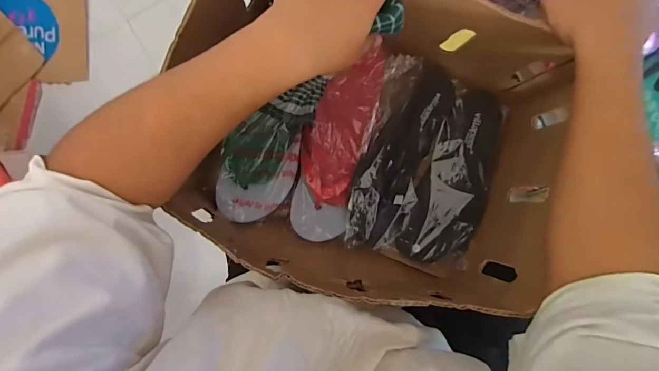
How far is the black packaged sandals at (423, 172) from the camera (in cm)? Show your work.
Edge pixels: (445, 72), (401, 255)
Physical size ≈ 25.0 cm
Apparent size = √((445 − 401)² + (255 − 72)²) = 188 px
Focal length ≈ 390 px
Distance from the camera = focal length × physical size ÷ apparent size = 390 × 25.0 ÷ 188 = 51.9 cm
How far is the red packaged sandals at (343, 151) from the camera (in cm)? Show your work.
Edge pixels: (377, 36), (325, 241)
Physical size ≈ 27.1 cm
Apparent size = √((377 − 325)² + (241 − 36)²) = 211 px
Distance from the camera = focal length × physical size ÷ apparent size = 390 × 27.1 ÷ 211 = 50.1 cm
